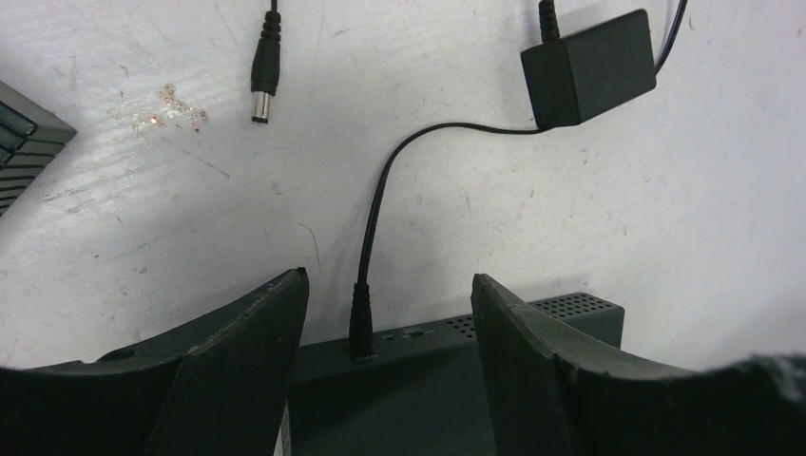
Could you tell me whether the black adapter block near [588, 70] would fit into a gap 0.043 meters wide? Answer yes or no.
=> yes
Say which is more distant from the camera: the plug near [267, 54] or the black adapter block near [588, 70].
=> black adapter block
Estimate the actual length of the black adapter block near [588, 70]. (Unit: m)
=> 0.053
